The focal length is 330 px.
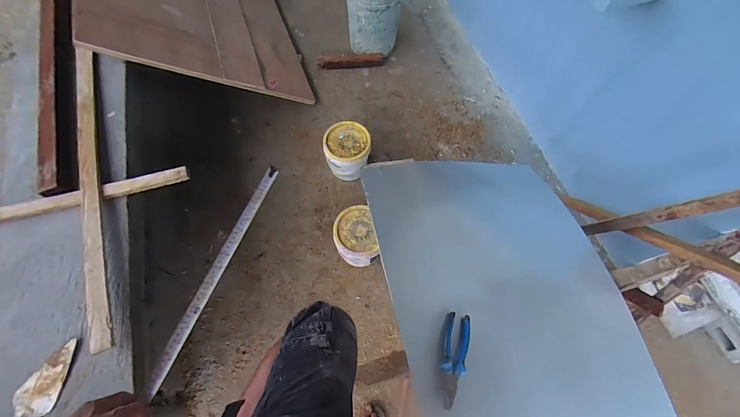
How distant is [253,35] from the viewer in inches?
63.43

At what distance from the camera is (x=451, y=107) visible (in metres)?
1.75

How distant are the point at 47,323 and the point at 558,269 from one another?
1371 millimetres

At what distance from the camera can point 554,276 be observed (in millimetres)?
986

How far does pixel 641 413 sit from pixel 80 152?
5.418 ft

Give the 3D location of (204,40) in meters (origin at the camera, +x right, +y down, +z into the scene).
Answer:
(-0.691, -0.702, 1.396)

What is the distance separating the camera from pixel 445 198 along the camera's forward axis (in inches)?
43.55

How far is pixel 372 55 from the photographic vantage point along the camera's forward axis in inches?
70.48

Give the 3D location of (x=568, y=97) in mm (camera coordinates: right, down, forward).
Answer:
(835, -464, 1401)

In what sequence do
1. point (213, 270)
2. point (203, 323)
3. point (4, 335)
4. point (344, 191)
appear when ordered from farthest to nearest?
point (344, 191) > point (203, 323) > point (4, 335) > point (213, 270)

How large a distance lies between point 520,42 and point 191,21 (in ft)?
4.68

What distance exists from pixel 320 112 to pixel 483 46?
36.65 inches

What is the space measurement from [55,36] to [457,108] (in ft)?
5.29

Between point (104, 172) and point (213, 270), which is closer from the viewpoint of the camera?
point (213, 270)

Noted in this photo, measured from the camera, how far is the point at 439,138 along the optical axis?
1675 mm

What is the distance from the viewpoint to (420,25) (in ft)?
6.39

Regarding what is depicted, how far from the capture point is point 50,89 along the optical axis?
1030mm

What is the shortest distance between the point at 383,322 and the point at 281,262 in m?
0.49

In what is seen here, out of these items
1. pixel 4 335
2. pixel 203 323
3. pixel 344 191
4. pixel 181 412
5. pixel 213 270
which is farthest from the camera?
pixel 344 191

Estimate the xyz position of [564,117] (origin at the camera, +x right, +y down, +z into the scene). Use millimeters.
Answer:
(850, -399, 1458)

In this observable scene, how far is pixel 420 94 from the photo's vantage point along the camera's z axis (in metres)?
1.77

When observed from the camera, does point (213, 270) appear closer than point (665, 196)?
Yes

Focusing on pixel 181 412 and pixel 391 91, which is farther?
pixel 391 91
